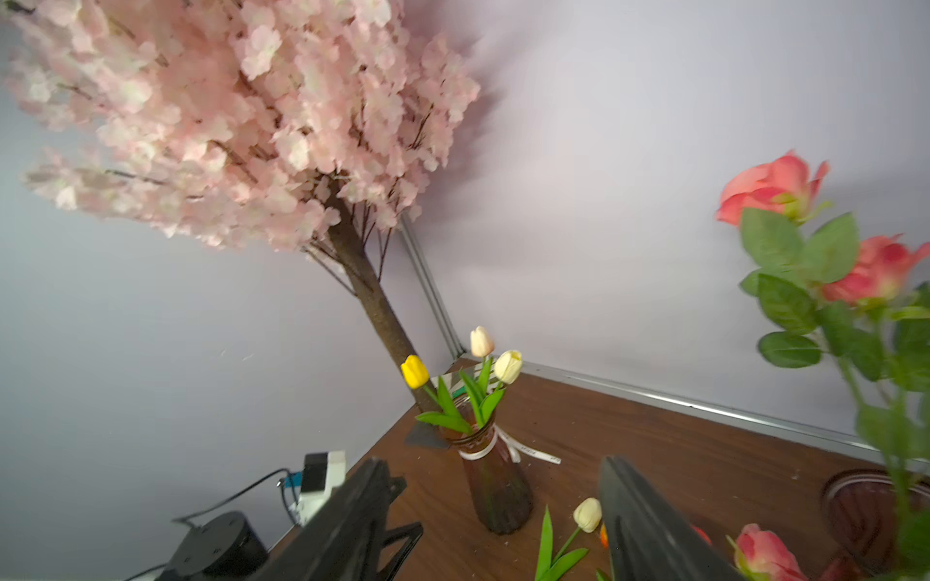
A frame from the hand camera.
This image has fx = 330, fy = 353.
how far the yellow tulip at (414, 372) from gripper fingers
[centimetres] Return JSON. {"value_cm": 41.2}
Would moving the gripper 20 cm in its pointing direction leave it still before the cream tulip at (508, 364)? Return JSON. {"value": true}
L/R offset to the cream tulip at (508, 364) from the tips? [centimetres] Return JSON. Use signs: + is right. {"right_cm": 3.9}
